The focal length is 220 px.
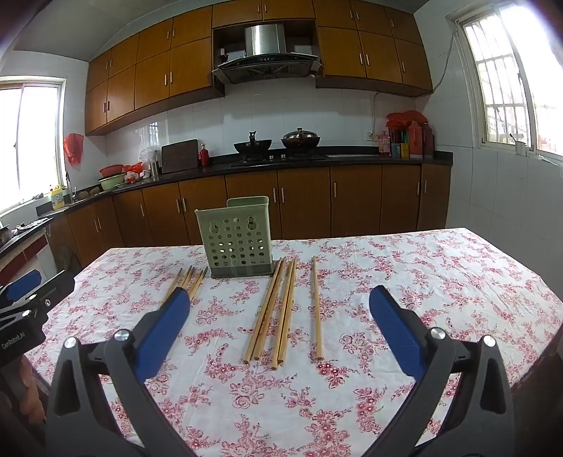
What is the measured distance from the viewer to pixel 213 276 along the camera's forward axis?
406 mm

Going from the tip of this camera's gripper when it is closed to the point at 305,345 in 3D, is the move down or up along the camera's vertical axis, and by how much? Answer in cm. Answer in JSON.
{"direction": "down", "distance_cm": 10.8}

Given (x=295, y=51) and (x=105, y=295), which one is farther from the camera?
(x=295, y=51)

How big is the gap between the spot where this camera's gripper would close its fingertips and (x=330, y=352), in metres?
0.16

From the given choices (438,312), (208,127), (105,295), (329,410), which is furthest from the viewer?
(208,127)

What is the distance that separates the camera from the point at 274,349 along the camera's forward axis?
23.7cm

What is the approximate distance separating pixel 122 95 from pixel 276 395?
7.784 feet

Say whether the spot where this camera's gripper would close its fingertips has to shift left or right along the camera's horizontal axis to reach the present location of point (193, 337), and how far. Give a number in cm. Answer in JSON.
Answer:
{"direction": "left", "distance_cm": 12.4}

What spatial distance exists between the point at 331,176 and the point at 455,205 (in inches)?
45.59

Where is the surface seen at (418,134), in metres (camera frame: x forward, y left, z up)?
(1.466, -1.198, 0.829)

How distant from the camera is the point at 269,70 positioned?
1.46 metres

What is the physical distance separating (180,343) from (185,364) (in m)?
0.04

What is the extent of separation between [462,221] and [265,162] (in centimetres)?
168.4

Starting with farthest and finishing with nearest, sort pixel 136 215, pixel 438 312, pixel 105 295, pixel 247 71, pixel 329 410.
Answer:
pixel 136 215
pixel 247 71
pixel 105 295
pixel 438 312
pixel 329 410

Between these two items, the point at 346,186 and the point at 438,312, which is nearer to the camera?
the point at 438,312

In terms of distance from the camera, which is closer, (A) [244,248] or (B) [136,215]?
(A) [244,248]

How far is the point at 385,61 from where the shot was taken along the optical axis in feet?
4.16

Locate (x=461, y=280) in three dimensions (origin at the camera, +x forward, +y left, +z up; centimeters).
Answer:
(29.9, -35.0, -9.9)

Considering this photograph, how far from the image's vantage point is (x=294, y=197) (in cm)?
150.5

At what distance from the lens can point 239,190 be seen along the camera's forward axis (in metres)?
1.49

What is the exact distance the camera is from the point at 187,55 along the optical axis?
124.9cm

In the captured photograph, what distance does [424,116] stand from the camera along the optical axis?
1601 millimetres

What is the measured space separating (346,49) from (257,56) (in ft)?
2.45

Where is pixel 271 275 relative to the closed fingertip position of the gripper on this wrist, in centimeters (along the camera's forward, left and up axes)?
(27.6, 1.9, -5.0)

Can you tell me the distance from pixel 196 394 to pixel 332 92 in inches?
87.21

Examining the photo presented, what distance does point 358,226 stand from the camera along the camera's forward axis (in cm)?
158.3

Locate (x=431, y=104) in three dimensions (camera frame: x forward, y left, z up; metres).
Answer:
(1.425, -1.441, 1.196)
